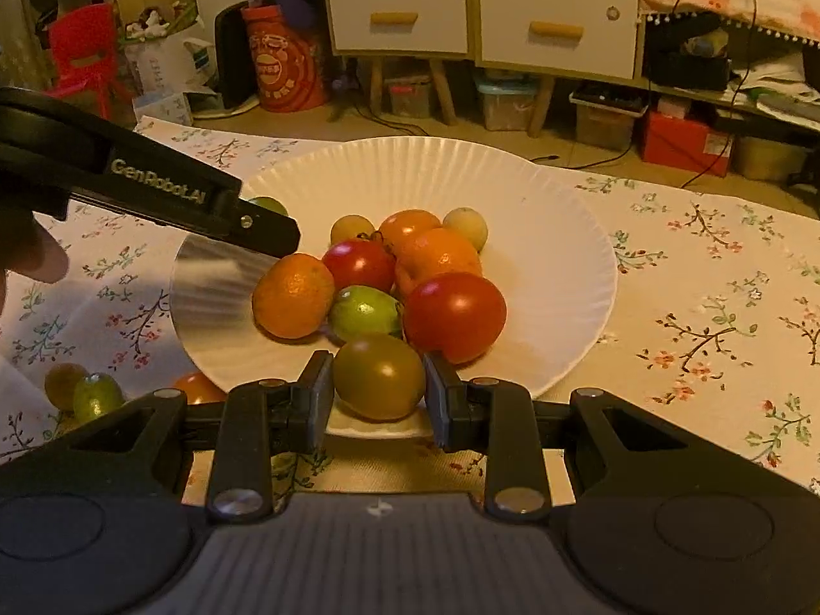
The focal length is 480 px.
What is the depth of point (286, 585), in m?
0.039
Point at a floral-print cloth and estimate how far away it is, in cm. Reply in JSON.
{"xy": [749, 328], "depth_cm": 19.1}
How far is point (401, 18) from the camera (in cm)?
104.8
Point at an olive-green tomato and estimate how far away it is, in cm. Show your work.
Position in the image: (379, 375)
Edges: (379, 334), (379, 420)
Span in pixels = 420 - 334 = 86 px
Actual span ≈ 2.6 cm
Distance = focal length * actual span / span in pixels = 480 * 2.6 / 86 = 14.5 cm
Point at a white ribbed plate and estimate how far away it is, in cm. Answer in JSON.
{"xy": [549, 259], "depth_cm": 22.1}
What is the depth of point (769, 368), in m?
0.169
